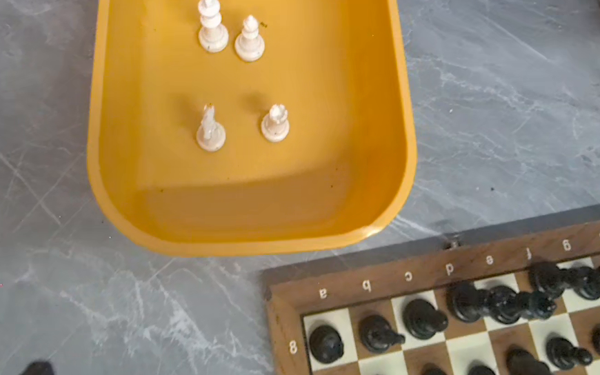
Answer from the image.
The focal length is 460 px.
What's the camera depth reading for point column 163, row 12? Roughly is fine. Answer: ~305 mm
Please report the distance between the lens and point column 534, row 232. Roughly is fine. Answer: ~295 mm
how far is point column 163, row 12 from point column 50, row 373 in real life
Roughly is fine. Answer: ~259 mm
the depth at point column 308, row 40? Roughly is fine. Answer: ~314 mm
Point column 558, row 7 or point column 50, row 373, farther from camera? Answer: point column 558, row 7
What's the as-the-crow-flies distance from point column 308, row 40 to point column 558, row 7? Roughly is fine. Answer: ~200 mm
